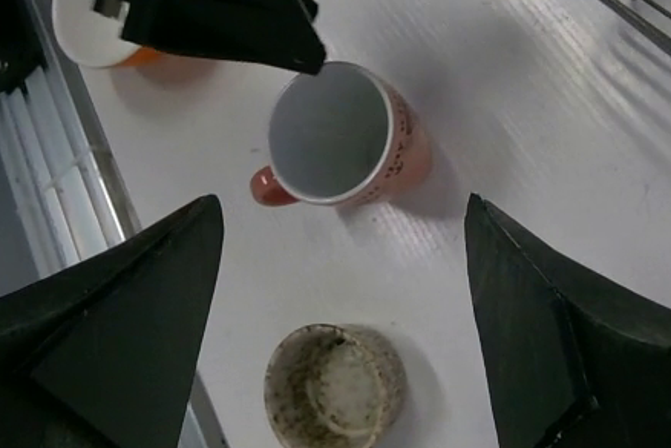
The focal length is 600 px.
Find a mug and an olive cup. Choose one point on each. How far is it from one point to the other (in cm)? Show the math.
Mug: pixel (336, 137), depth ≈ 32.0 cm
Olive cup: pixel (333, 392), depth ≈ 34.7 cm
Difference across the image ≈ 14.7 cm
Depth difference = 34.7 − 32.0 = 2.7 cm
Distance = √(difference across the image² + depth difference²) = √(14.7² + 2.7²) = 14.9 cm
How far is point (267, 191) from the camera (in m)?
0.31
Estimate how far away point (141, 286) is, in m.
0.10
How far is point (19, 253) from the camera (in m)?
0.49
